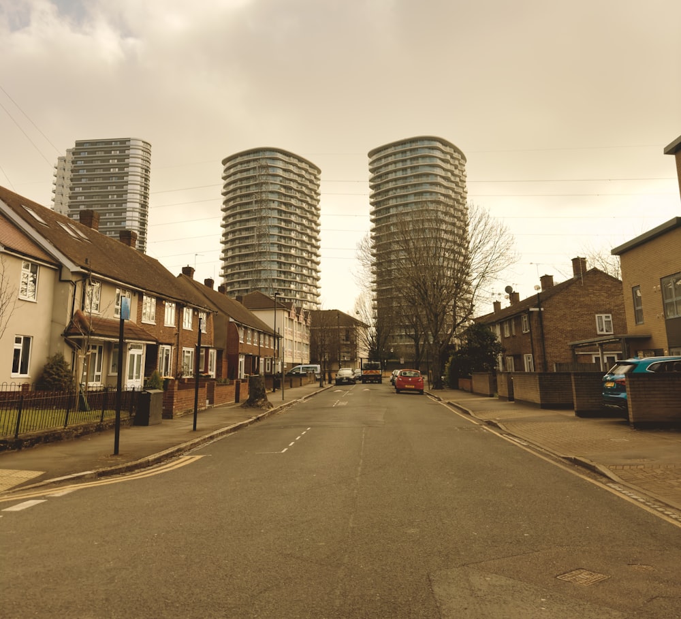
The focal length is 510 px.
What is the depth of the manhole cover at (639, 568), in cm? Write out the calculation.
Opposite edges: (628, 567), (655, 569)
Physical size ≈ 23.9 cm
Size in the image = sqrt((655 - 628)^2 + (569 - 567)^2) = 27 px
Distance = focal length * physical size / size in the image = 510 * 23.9 / 27 = 451.4 cm
